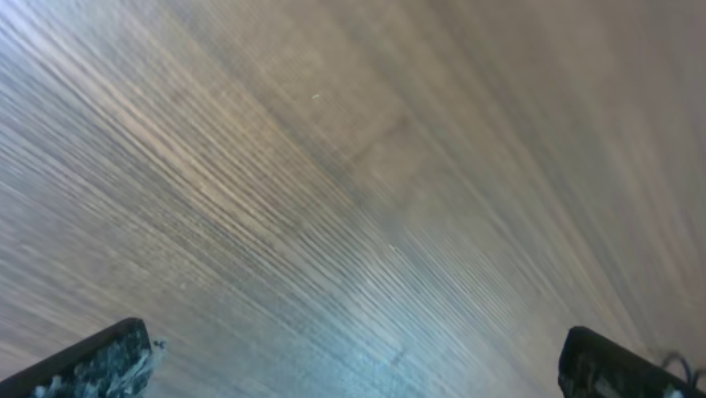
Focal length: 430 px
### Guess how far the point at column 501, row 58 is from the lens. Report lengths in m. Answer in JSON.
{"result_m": 0.237}

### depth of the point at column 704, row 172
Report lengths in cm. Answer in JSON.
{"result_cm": 34.7}

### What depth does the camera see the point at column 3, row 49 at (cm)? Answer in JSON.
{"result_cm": 14.7}

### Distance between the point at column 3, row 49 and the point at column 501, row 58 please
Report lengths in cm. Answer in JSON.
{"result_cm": 22.3}

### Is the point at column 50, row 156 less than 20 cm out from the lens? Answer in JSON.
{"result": true}

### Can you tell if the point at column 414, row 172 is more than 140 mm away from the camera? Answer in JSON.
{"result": true}

